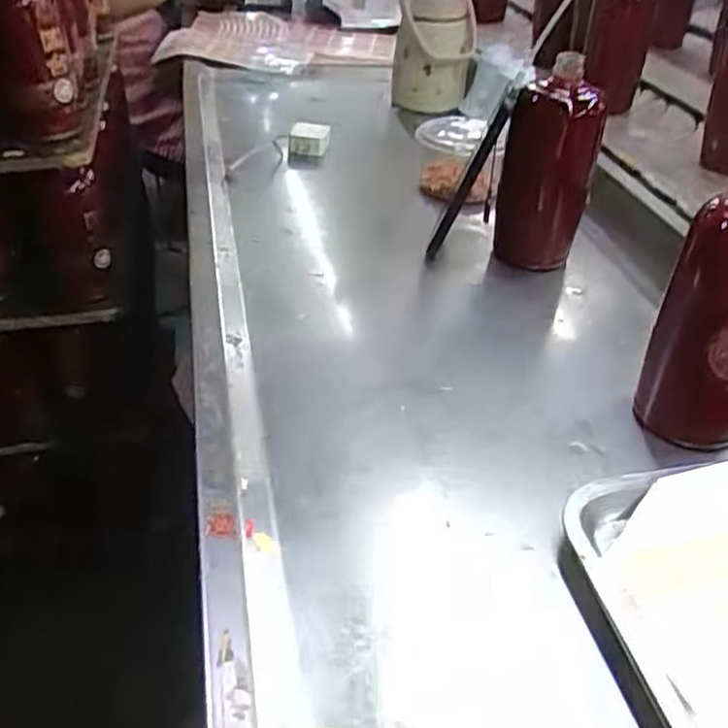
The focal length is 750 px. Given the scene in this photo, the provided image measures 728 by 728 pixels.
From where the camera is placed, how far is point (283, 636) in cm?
38.5

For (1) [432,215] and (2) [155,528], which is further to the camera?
(2) [155,528]

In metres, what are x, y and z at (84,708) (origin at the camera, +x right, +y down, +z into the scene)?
(-0.482, 0.595, 1.298)

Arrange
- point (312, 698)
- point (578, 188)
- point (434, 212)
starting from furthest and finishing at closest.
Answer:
point (434, 212) → point (578, 188) → point (312, 698)

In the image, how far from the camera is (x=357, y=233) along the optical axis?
1.00 meters

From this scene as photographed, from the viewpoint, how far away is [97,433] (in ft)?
3.50

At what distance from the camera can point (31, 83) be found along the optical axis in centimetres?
82.1

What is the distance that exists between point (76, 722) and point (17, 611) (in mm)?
238

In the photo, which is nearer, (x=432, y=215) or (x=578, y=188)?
(x=578, y=188)

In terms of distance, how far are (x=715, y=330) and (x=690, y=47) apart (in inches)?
51.10

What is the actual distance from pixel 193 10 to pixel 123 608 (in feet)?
3.73

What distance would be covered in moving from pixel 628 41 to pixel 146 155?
38.19 inches

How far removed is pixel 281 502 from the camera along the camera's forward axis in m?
0.46

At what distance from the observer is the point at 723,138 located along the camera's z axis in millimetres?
887

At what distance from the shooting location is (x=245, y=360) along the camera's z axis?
0.57 meters

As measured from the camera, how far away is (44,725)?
4.239 ft

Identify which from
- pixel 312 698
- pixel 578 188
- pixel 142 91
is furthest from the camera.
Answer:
pixel 142 91

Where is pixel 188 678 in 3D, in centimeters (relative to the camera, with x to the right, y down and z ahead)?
(-30.6, 54.8, 131.1)

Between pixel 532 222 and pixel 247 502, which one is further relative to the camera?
pixel 532 222

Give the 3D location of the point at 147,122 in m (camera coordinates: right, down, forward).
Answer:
(-0.432, -0.480, 1.495)

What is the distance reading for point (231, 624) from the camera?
15.14 inches

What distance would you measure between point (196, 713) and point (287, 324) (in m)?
0.97

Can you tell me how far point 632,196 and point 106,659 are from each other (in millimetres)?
1104
